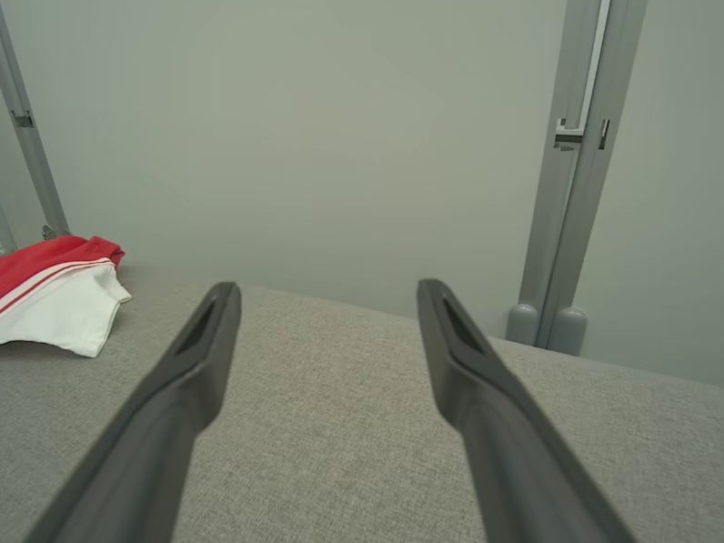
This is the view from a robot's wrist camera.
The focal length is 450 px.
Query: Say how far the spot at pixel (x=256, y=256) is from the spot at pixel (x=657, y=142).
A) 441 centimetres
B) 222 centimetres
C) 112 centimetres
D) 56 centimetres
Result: D) 56 centimetres
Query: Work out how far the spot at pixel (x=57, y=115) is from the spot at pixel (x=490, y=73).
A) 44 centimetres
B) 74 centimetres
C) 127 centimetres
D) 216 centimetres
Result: B) 74 centimetres
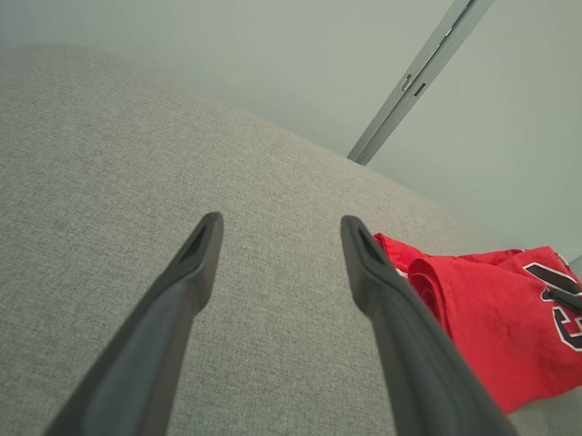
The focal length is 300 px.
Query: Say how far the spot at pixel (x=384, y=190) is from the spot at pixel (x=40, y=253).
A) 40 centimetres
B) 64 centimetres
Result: A) 40 centimetres
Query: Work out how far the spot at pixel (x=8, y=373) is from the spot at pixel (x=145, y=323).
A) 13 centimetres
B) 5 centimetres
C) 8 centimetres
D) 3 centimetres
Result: A) 13 centimetres
